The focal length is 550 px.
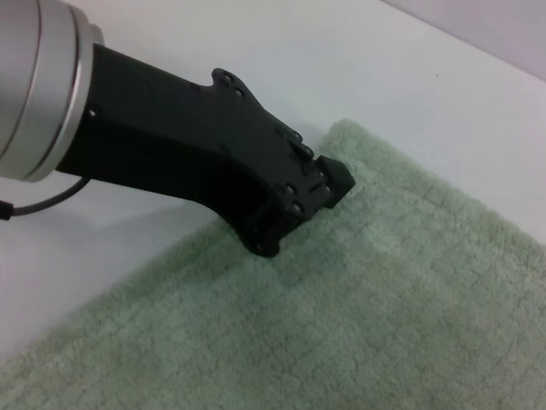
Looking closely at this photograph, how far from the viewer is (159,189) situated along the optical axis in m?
0.210

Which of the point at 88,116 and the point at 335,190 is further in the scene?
the point at 335,190

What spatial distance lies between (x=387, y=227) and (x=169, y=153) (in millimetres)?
119

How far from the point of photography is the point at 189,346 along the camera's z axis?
0.757 ft

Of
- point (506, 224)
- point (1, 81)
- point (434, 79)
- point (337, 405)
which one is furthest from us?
point (434, 79)

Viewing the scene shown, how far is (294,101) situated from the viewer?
0.344 meters

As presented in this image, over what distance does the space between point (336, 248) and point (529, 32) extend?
19.3cm

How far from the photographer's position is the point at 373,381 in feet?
0.720

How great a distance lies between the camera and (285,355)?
22.7 centimetres

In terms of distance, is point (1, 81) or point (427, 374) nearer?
point (1, 81)

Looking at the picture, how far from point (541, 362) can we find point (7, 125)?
211mm

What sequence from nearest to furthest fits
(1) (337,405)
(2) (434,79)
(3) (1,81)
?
(3) (1,81), (1) (337,405), (2) (434,79)

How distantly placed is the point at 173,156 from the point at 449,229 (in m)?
0.138

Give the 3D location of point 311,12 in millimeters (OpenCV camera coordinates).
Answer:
(28, -141, 409)

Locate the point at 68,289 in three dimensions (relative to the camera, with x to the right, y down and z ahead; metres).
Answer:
(-0.094, 0.039, 0.259)

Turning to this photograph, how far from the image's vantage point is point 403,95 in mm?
342

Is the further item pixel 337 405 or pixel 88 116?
pixel 337 405

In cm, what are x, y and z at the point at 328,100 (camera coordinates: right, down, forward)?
(3.4, -6.5, 34.3)

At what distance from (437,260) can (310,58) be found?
0.585 feet

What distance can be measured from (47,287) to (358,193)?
15.6cm

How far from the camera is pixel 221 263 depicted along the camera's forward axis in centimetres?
25.6

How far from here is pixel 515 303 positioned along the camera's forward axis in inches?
9.43

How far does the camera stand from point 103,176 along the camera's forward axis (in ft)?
0.636
